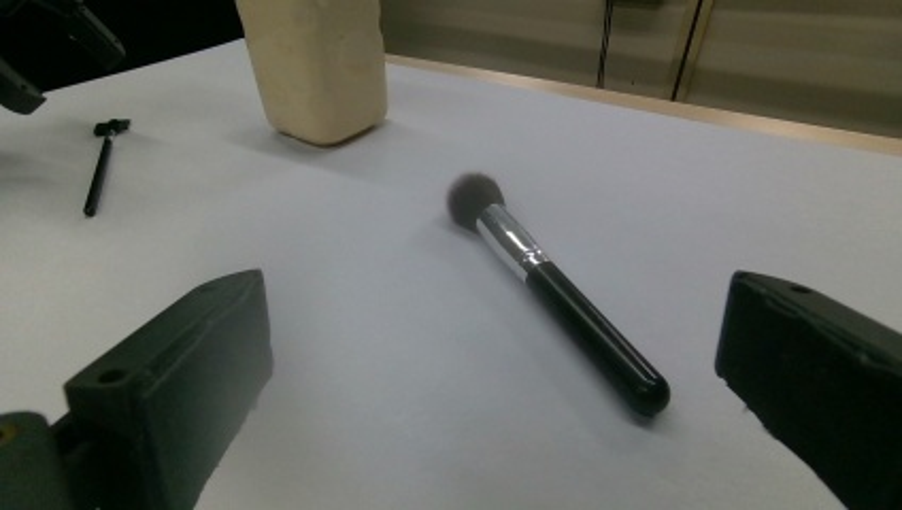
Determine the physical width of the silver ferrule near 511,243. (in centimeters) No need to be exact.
approx. 2 centimeters
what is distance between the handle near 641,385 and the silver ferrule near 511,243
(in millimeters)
approx. 93 millimeters
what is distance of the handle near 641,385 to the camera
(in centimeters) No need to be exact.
approx. 17 centimeters
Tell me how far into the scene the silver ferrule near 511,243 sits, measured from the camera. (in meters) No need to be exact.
approx. 0.23 meters
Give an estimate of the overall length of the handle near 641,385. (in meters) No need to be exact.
approx. 0.08 meters
